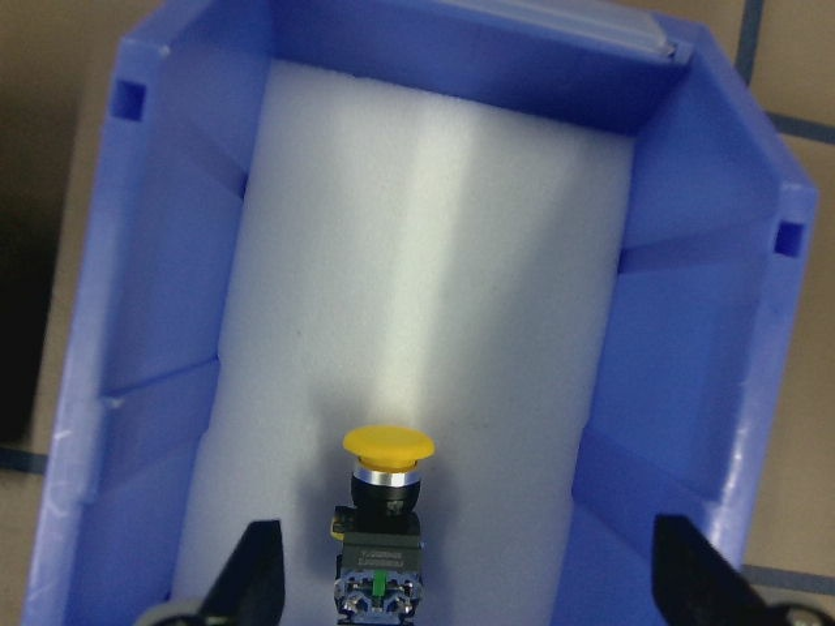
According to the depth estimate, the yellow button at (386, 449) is 275 millimetres from the camera.
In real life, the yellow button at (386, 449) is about 41 millimetres long.
